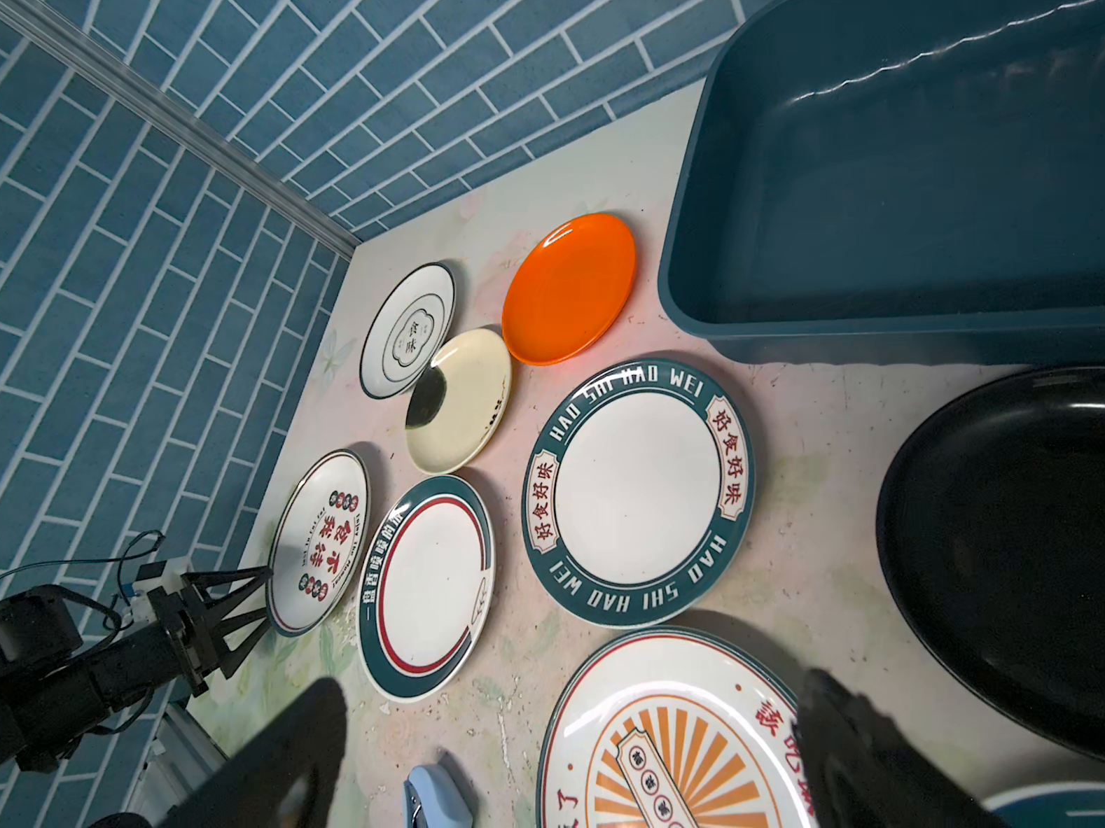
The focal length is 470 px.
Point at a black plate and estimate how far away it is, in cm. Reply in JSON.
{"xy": [1071, 556], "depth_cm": 20.3}
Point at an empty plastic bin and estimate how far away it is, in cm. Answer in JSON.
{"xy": [898, 337], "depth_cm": 22.0}
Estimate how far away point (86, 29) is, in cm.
59.0
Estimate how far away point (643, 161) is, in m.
0.464
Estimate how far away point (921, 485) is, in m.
0.236
